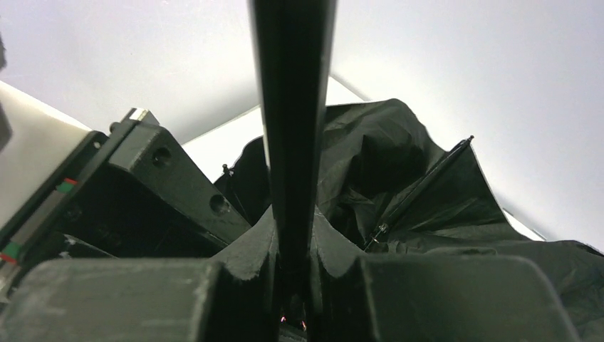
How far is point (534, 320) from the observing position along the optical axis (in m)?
0.030

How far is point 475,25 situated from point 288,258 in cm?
51.3

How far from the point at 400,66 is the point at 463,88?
0.138 meters

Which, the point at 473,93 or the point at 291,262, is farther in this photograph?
the point at 473,93

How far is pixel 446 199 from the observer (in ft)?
1.121

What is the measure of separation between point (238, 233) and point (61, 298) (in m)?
0.112

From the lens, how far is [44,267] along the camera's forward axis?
3.3 centimetres

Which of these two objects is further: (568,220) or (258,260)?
(568,220)

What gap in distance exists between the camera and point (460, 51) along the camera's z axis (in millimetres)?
496

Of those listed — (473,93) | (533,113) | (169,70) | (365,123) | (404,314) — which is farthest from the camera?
(169,70)

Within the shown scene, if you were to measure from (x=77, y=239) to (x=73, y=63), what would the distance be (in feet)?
1.831

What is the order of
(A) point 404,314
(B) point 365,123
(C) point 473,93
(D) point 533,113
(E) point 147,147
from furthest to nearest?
(C) point 473,93 > (D) point 533,113 > (B) point 365,123 > (E) point 147,147 > (A) point 404,314

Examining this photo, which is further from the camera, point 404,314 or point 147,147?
point 147,147

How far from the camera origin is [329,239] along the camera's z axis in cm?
9.5

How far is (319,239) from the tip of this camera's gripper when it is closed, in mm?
56

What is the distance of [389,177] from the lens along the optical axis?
345 millimetres

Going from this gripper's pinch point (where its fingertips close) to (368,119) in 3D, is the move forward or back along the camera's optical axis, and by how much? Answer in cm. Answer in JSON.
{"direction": "forward", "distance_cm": 18.2}

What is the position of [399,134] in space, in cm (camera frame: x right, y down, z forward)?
(10.6, -3.9, 32.9)

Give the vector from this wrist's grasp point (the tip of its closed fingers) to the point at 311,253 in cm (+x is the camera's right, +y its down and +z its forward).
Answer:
(0.6, 0.5, -6.2)

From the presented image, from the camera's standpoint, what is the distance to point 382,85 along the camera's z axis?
2.273ft

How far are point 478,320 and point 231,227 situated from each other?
0.396 ft

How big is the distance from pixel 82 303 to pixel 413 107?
2.258 ft

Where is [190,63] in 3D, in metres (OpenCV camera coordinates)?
(-0.229, -0.224, 0.645)

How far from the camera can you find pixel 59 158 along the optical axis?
11.2cm

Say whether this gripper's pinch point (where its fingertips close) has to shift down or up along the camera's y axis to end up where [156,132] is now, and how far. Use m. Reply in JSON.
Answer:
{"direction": "up", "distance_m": 0.032}

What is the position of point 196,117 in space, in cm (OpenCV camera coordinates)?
(-24.7, -12.8, 74.3)

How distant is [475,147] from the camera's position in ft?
1.874
